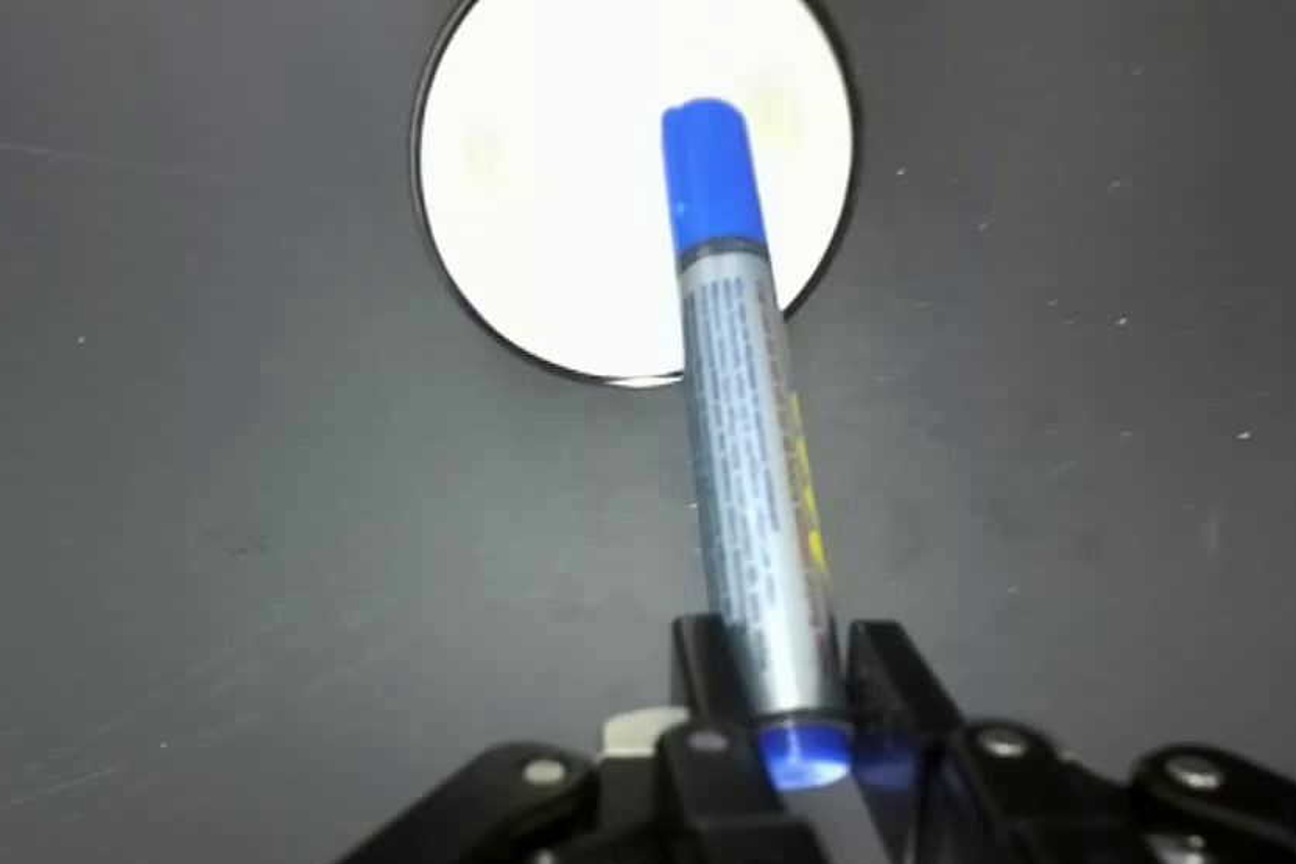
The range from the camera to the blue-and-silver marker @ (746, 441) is 18.4 centimeters.
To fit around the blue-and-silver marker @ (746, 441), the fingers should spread 1.8 centimeters.
